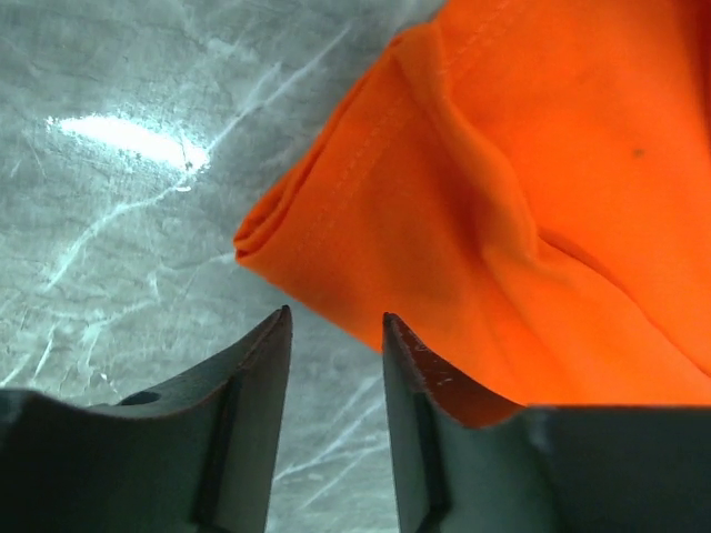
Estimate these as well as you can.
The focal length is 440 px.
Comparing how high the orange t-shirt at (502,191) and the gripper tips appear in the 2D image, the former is higher.
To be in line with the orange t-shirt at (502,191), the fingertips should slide 0.055 m to the right.
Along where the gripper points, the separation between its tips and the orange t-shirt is 0.030 m.
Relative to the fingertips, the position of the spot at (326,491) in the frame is lower.
